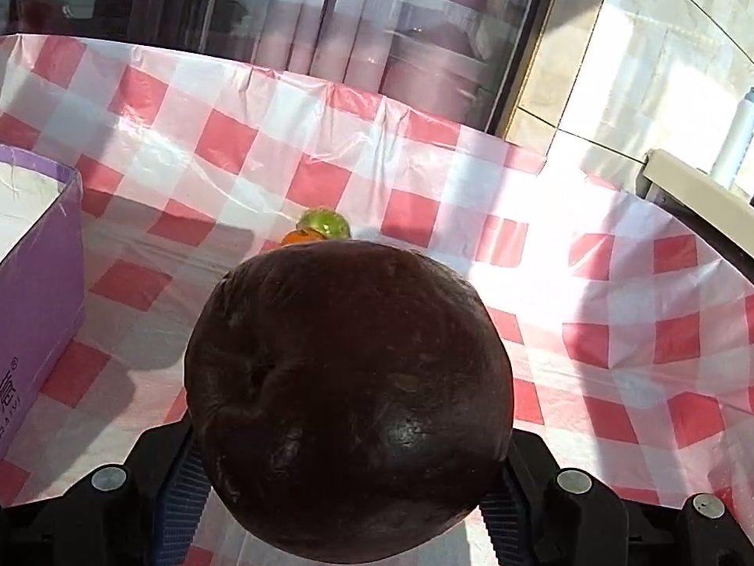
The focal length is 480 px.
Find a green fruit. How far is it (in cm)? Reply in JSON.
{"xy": [322, 219], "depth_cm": 46.4}
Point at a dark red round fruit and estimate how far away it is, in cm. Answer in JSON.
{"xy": [352, 388], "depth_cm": 6.8}
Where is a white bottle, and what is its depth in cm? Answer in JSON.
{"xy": [728, 156], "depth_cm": 56.9}
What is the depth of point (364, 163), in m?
0.492
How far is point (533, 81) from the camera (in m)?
0.641
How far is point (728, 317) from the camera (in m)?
0.360
